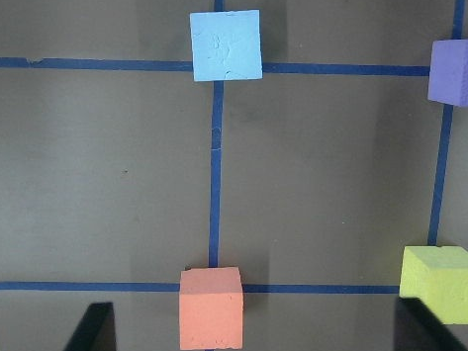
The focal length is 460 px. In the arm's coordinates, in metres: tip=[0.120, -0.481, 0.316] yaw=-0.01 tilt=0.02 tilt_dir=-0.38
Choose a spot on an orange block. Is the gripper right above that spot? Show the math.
Orange block: pixel (210, 300)
Spot straight below the gripper: (223, 163)
Gap right in the image: about -0.016 m
Gap up in the image: about -0.124 m
Image right, in the arm's axes = (cos(yaw), sin(yaw)) = (cos(-0.01), sin(-0.01)) = (1.000, -0.010)
Image up, in the arm's axes = (-sin(yaw), cos(yaw)) = (0.010, 1.000)
Move = gap right * image right + gap up * image up = -0.016 * (1.000, -0.010) + (-0.124) * (0.010, 1.000) = (-0.017, -0.124) m
New position = tip + move = (0.120, -0.481) + (-0.017, -0.124) = (0.103, -0.605) m
Length of the move = sqrt((-0.017)^2 + (-0.124)^2) = 0.125 m
Lined up (within 0.02 m)? 0.125 >= 0.02, so no
